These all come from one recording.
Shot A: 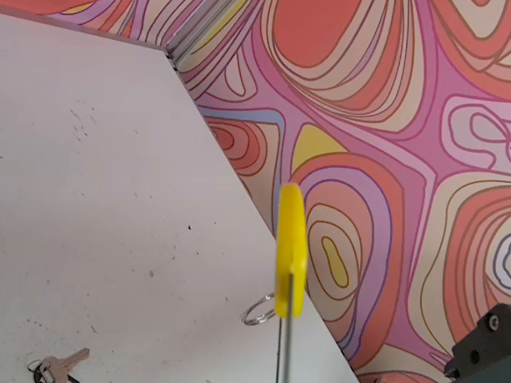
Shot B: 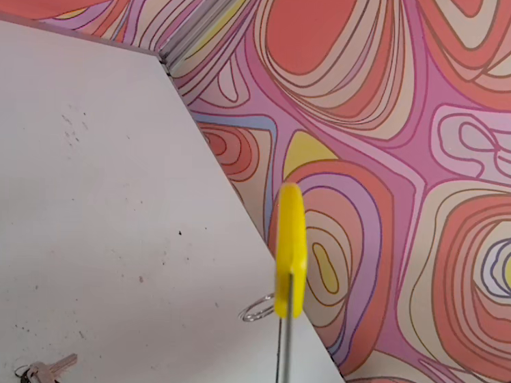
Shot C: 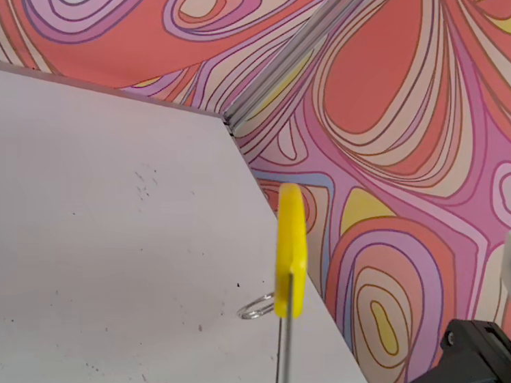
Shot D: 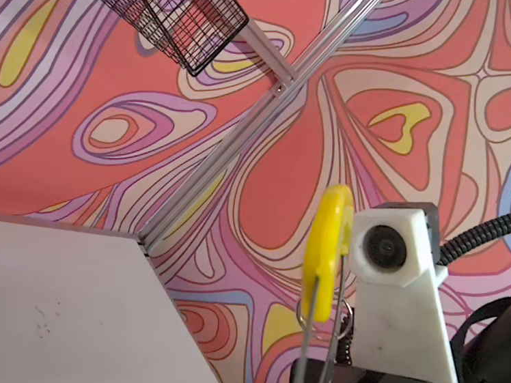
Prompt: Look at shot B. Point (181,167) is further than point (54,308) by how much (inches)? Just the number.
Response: 12.3

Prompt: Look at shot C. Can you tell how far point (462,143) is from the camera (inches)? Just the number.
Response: 30.4

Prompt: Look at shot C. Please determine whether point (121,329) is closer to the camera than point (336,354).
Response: yes

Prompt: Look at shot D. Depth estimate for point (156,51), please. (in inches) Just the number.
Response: 28.1

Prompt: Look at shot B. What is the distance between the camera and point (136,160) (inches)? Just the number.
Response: 26.9

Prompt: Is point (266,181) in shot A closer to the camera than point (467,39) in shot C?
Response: no

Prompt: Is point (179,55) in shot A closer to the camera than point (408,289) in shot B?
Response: no

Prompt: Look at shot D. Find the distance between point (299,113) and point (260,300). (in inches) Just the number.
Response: 14.1

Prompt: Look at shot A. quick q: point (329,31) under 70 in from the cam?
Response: yes

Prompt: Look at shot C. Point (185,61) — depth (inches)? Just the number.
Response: 33.0

